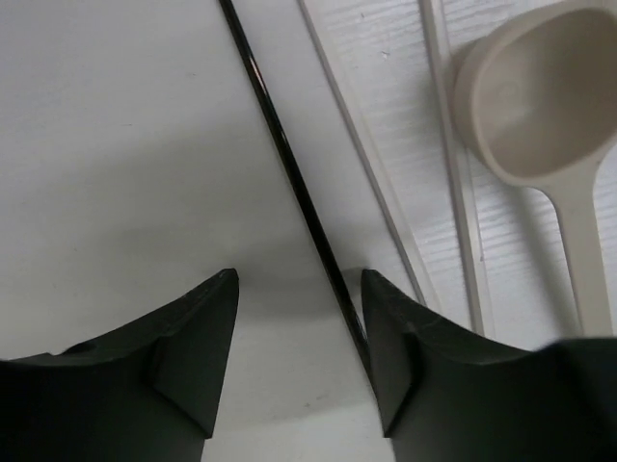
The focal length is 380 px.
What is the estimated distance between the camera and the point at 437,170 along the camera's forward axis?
0.134m

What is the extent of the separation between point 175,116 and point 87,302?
0.288ft

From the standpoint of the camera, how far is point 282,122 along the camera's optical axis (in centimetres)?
12.9

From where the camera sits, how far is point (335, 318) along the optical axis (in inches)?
6.18

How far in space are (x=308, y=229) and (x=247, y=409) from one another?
9.5 centimetres

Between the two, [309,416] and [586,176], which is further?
[309,416]

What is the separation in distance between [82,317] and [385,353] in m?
0.130

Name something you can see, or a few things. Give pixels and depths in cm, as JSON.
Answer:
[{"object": "black stick", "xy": [289, 173], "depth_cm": 13.5}, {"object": "beige spoon", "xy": [535, 115], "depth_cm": 12.5}]

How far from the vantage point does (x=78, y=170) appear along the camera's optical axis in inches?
5.35

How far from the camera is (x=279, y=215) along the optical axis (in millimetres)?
141

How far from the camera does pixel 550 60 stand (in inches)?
4.56

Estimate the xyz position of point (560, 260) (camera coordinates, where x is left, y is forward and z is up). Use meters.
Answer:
(-0.097, 0.146, -0.009)

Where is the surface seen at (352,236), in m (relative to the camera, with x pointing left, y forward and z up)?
(-0.016, 0.143, 0.000)

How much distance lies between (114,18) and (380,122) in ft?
0.301

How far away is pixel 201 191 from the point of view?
138 millimetres

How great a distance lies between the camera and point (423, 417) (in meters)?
0.070

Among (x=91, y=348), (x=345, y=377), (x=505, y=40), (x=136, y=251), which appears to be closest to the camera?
(x=91, y=348)

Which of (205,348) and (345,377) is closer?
(205,348)
